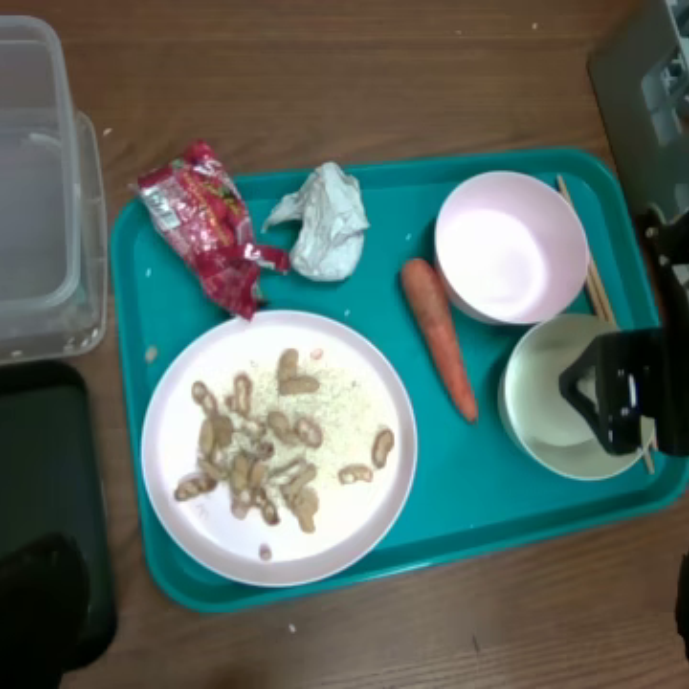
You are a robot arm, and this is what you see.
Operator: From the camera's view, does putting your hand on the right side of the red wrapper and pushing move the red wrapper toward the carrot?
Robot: no
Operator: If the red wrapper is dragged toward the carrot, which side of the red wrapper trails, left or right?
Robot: left
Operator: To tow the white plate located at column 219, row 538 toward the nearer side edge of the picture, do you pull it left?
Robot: yes
